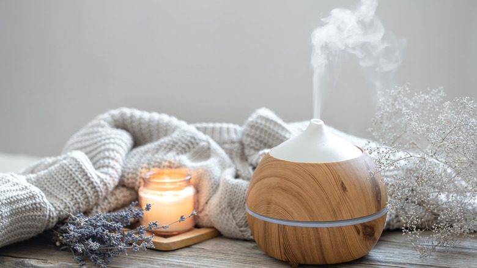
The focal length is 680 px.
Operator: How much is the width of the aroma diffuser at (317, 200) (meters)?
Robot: 0.162 meters
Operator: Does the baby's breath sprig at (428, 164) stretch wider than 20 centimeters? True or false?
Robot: false
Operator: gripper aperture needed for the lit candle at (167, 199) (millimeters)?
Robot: 72 millimeters
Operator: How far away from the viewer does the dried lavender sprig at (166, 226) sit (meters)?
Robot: 0.833 meters
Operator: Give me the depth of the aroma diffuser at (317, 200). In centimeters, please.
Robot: 75.5 centimeters
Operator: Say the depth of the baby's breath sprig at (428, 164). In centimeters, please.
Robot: 82.4 centimeters
